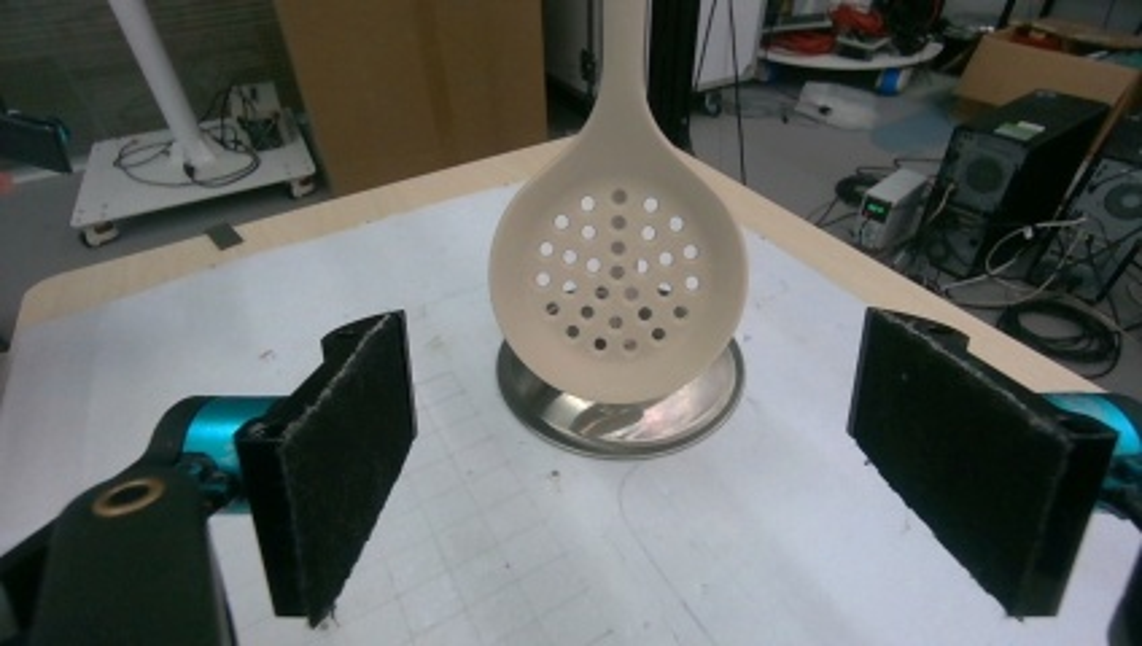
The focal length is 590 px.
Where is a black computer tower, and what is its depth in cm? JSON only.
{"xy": [1016, 149], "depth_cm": 126.0}
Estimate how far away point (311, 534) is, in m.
0.07
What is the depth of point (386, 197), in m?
0.57
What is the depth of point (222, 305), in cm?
41.7
